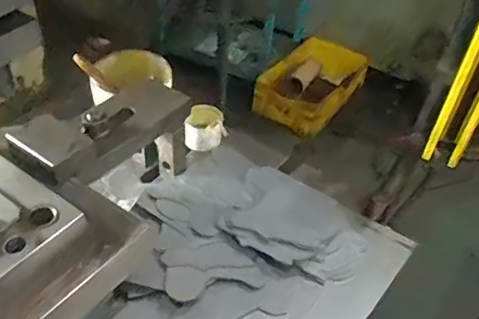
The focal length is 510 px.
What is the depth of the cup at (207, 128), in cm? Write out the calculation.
Edge pixels: (204, 104), (204, 152)
Actual size ~ 8.3 cm
Size in pixels = 152 - 104 = 48 px
Distance from the camera = focal length * actual size / size in pixels = 510 * 8.3 / 48 = 88.2 cm
